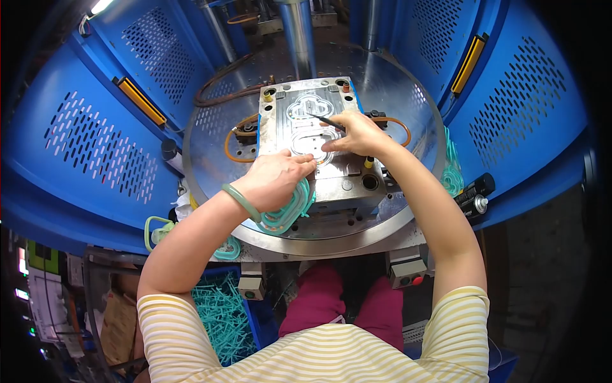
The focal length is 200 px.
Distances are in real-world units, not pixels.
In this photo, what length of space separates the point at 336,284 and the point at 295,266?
1.688 feet

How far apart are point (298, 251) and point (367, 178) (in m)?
0.295

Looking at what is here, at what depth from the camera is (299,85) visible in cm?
46.4

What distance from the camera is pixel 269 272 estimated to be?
3.776 feet

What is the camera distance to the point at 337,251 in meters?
0.542

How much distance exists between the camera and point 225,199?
0.238 metres

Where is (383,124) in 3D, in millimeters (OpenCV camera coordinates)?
(285, -245, 575)

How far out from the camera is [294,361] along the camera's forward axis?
21.6 centimetres

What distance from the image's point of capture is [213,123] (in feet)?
2.314

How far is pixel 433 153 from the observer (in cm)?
53.5

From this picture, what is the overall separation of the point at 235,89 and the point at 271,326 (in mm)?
1265

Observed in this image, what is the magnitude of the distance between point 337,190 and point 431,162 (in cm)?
41.1

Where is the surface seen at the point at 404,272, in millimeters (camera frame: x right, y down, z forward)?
(363, 252, 558)

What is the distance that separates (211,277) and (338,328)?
86.3 centimetres

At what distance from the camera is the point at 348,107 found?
42.1cm

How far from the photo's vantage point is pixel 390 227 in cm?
49.0

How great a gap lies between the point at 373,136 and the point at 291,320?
1.873ft

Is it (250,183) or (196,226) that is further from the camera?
(250,183)

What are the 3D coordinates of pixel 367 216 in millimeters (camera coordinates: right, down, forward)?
(189, 50, 509)
